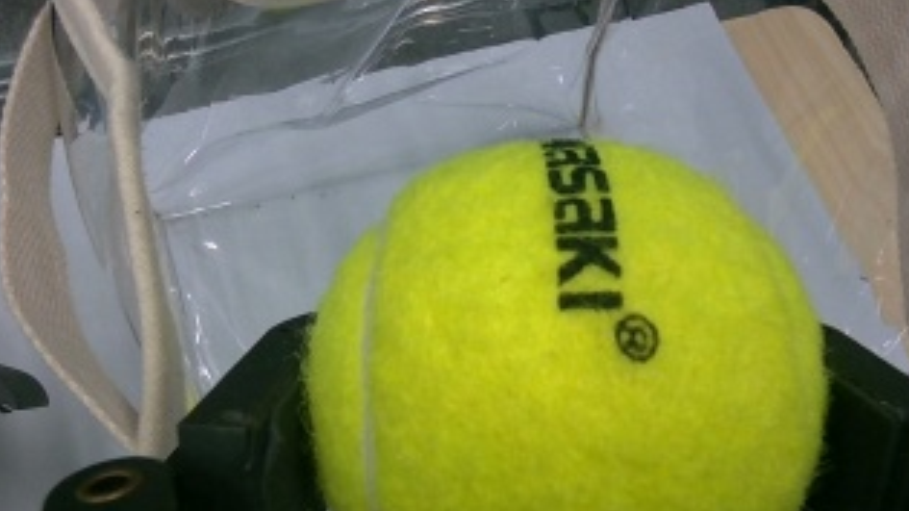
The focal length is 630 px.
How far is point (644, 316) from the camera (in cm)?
6.4
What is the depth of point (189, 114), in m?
0.333
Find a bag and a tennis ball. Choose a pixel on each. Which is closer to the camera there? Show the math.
Bag: at (884, 96), depth ≈ 19.2 cm
Tennis ball: at (567, 382), depth ≈ 6.1 cm
Comparison: 6.1 < 19.2
Answer: tennis ball
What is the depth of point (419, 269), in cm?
6.8
